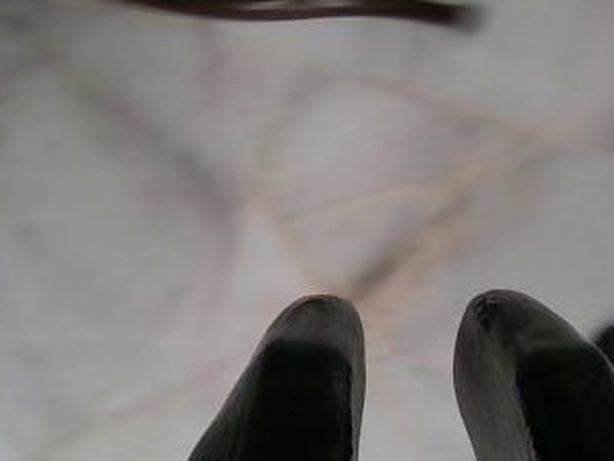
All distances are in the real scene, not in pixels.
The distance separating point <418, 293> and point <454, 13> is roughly 11.4 inches.
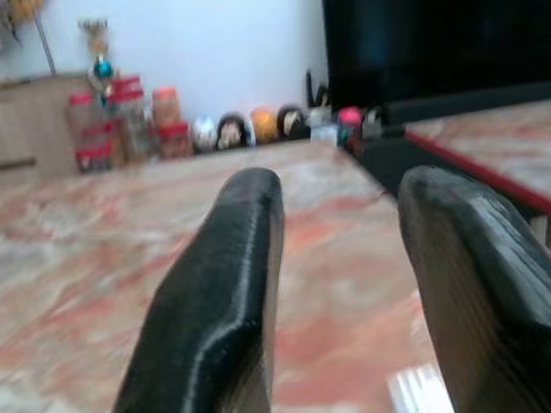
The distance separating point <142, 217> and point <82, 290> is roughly 7.5 inches.
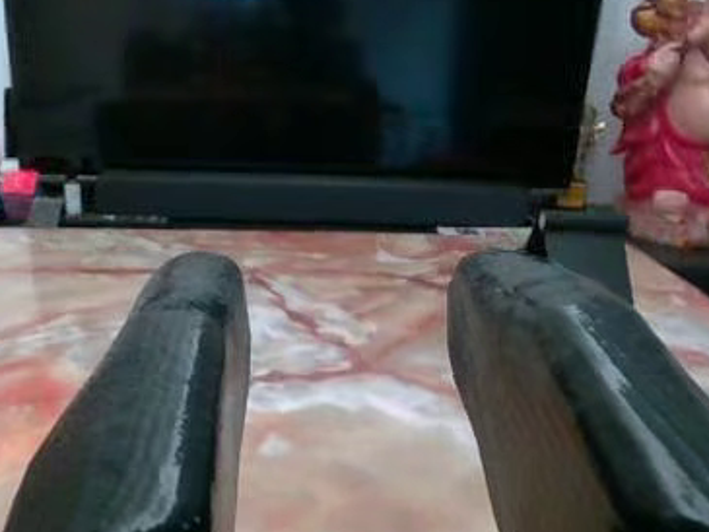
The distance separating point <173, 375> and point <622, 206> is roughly 63.8 inches.
